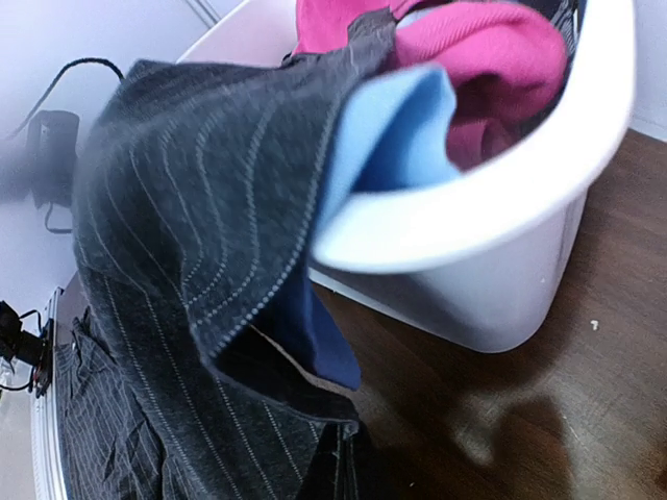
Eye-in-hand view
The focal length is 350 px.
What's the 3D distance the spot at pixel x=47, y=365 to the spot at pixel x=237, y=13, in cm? 66.7 cm
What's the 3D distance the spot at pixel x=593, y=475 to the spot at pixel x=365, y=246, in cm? 18.2 cm
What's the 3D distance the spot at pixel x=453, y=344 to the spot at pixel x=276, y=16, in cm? 36.0 cm
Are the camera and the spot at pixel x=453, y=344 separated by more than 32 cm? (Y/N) N
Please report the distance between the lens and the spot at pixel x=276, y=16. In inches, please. 12.7 in
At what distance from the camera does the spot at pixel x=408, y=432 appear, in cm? 18.3 cm
